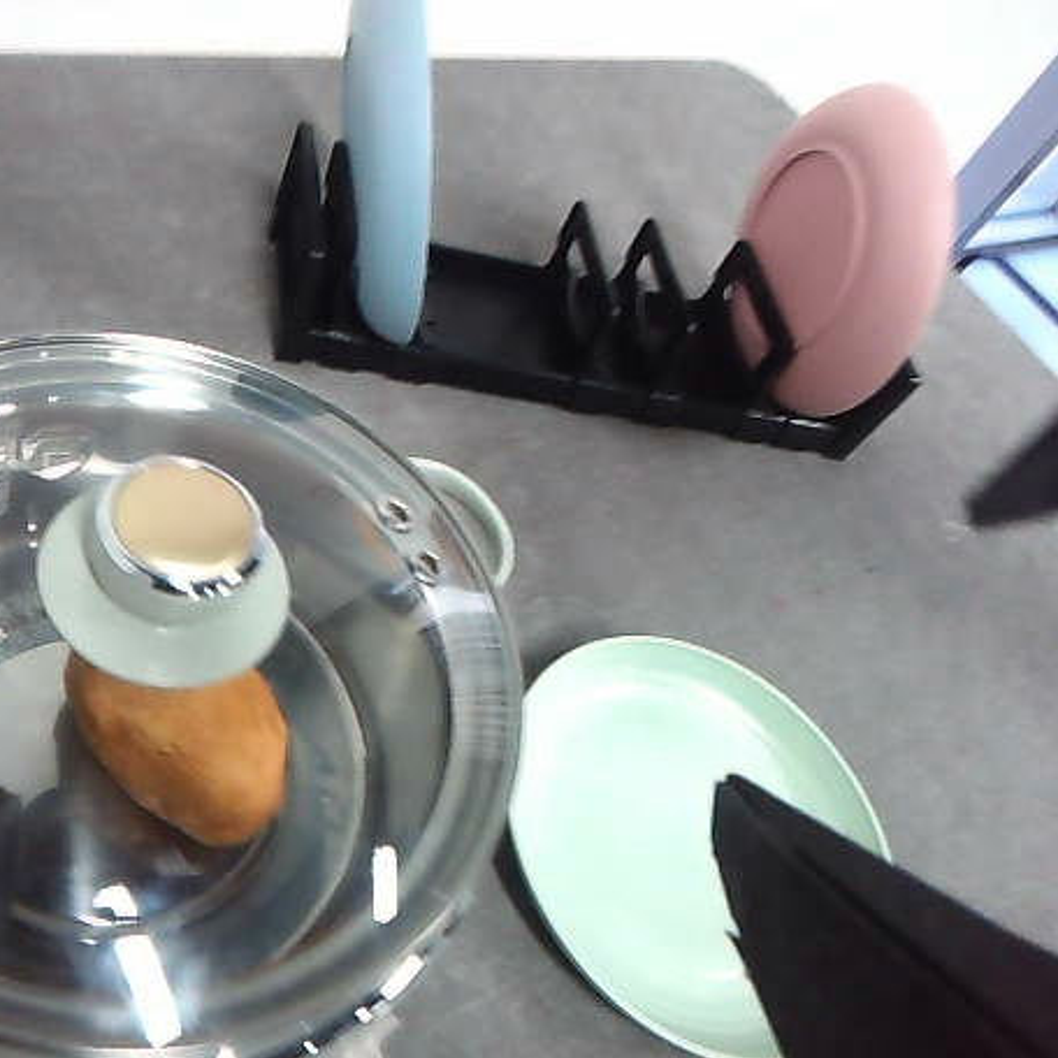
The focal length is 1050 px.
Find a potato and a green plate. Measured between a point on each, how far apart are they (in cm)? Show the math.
Potato: at (196, 755), depth ≈ 35.2 cm
Green plate: at (639, 725), depth ≈ 54.7 cm
Gap across the image ≈ 19.6 cm
Depth gap = 54.7 - 35.2 = 19.5 cm
Total distance = √(gap across the image² + depth gap²) = √(19.6² + 19.5²) = 27.6 cm
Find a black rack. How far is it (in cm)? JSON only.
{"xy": [562, 335], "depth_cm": 69.9}
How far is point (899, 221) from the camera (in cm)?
57.5
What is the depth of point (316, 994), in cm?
28.8
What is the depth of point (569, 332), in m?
0.686
